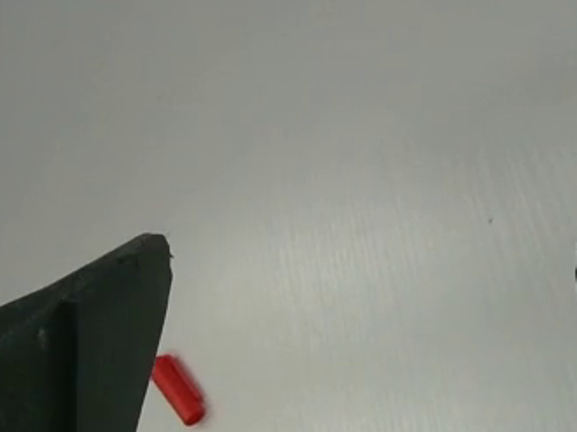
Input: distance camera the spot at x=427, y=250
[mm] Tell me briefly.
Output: Estimated at 296 millimetres.
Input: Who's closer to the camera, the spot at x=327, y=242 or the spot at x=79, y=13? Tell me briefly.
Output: Should be the spot at x=327, y=242.
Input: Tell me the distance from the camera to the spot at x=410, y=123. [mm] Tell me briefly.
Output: The spot at x=410, y=123 sits about 316 millimetres away.
